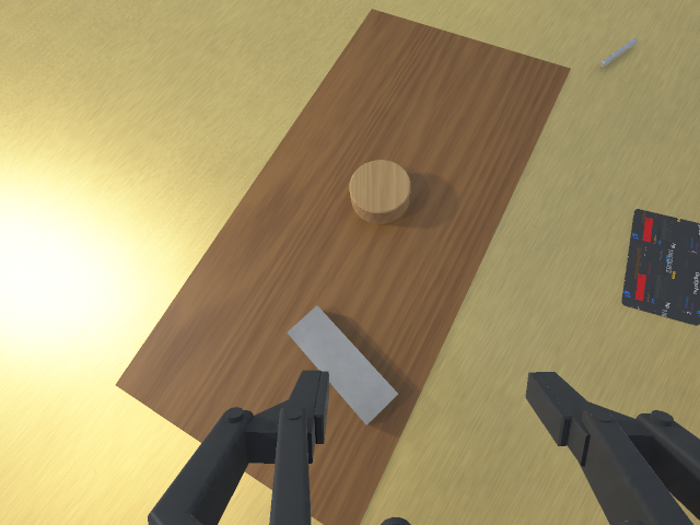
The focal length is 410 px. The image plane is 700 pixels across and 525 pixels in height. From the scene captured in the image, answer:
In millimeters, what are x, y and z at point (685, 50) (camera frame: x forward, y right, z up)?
(387, 318, 201)

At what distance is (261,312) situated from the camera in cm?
33.3

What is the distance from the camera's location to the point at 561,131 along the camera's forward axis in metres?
0.369

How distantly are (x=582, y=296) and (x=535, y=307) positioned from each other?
0.122 feet

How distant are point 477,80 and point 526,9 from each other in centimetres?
11.0

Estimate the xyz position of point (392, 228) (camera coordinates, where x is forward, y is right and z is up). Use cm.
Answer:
(34.8, 3.6, 2.9)

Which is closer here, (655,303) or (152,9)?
(655,303)

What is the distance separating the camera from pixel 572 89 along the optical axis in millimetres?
384

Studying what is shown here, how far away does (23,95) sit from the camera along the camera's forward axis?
448 mm

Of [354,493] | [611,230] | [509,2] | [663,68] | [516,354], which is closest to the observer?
[354,493]

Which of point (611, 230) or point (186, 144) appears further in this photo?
point (186, 144)

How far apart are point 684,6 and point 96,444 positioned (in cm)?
66.4

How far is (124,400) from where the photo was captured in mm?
321

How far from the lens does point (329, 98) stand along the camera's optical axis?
15.87 inches

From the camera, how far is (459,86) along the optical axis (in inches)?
15.49

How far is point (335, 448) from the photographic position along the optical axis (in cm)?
29.2

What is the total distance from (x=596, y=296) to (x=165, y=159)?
402mm
